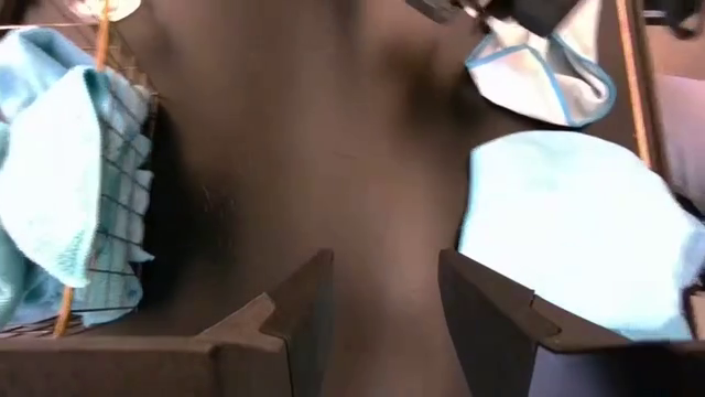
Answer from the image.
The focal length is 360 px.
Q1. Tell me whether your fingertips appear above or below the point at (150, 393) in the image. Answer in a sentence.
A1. The fingertips appear above the point at (150, 393) in the image.

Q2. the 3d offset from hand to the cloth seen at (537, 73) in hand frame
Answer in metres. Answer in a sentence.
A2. The move that takes the tool tip to the cloth seen at (537, 73), in its own frame, is 0.169 metres right, 0.055 metres up and 0.280 metres forward.

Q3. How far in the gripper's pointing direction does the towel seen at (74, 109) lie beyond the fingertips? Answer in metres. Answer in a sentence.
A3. Depth-wise, along the approach, the towel seen at (74, 109) lies in front of the fingers by 0.159 metres.

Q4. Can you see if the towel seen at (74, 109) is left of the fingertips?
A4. Yes.

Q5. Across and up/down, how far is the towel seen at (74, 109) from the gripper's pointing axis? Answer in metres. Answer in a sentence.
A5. To center the towel seen at (74, 109) on the tool axis, the gripper moves 0.209 metres left and 0.032 metres up.

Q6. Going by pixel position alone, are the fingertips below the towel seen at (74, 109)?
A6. Yes.

